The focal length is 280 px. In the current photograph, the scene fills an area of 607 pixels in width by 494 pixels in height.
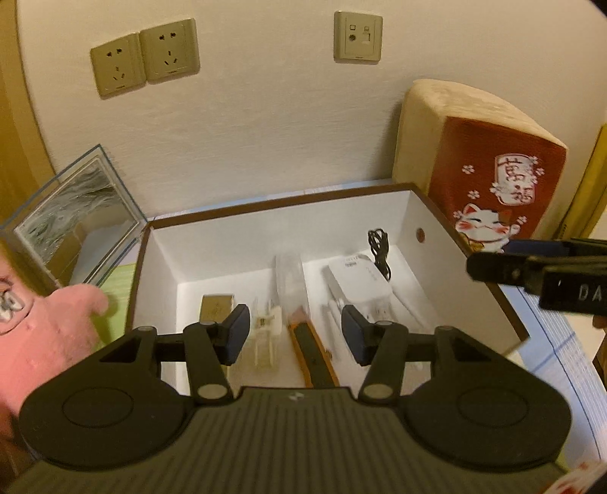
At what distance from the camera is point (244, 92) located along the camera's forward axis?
0.394 meters

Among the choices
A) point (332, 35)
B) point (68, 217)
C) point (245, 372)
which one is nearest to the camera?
point (245, 372)

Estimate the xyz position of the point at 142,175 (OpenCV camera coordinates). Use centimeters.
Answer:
(-26.7, -11.5, 43.4)

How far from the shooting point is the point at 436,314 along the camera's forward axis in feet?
1.092

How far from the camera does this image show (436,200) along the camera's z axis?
34.3cm

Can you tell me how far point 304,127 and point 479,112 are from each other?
0.943 feet

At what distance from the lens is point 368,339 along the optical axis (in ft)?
0.330

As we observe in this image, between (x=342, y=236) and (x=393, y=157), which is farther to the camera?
(x=393, y=157)

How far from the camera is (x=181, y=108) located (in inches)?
15.07

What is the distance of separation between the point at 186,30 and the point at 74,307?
0.392 m

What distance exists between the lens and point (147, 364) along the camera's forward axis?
0.067 meters

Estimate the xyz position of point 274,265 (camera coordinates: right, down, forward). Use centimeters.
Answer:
(-2.9, 3.3, 39.2)

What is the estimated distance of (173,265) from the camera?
0.350 metres

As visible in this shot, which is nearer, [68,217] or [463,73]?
[68,217]

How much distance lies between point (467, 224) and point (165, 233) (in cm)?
41.0

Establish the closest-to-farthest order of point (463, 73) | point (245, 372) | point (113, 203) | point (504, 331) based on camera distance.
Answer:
point (504, 331)
point (245, 372)
point (113, 203)
point (463, 73)

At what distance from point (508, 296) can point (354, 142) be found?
382 mm

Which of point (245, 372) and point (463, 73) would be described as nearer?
point (245, 372)

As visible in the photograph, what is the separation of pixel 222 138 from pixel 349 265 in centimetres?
28.8

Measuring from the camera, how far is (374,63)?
1.312ft

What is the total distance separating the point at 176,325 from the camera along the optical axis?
0.329 meters

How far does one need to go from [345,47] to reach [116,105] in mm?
375

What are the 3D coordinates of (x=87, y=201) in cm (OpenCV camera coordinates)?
(-32.0, -6.1, 34.7)
